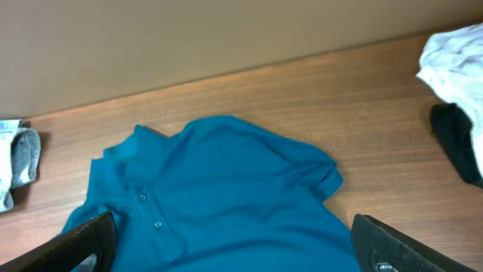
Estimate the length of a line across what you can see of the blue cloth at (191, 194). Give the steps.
Real size ≈ 45.8 cm
Endpoints: (87, 194), (332, 194)
Apparent size = 332 - 87 = 245 px
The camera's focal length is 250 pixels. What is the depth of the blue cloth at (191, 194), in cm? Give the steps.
Depth = focal length * real size / apparent size = 250 * 45.8 / 245 = 46.7 cm
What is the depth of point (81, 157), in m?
0.54
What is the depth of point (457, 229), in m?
0.35
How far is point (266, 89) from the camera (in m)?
0.51
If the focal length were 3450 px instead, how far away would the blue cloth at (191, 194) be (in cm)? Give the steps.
Depth = focal length * real size / apparent size = 3450 * 45.8 / 245 = 644.9 cm
